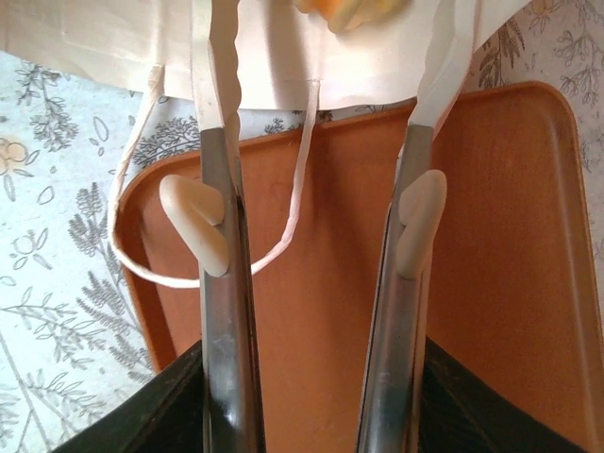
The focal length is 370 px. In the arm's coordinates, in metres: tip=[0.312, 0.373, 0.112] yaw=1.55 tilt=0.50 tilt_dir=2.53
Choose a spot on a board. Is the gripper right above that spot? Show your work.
Board: pixel (500, 237)
Spot straight below the gripper: (311, 353)
Error right in the picture ≈ 0.155 m
Error up in the picture ≈ 0.018 m
Picture right, in the arm's axes = (cos(yaw), sin(yaw)) = (cos(1.55), sin(1.55)) = (0.021, 1.000)
Picture up, in the arm's axes = (-sin(yaw), cos(yaw)) = (-1.000, 0.021)
Move = error right × picture right + error up × picture up = 0.155 × (0.021, 1.000) + 0.018 × (-1.000, 0.021) = (-0.015, 0.155) m
Goal = tip + move = (0.312, 0.373) + (-0.015, 0.155) = (0.297, 0.528) m
Length of the move = √((-0.015)² + 0.155²) = 0.156 m
Lined up (within 0.02 m)? 0.156 ≥ 0.02, so no
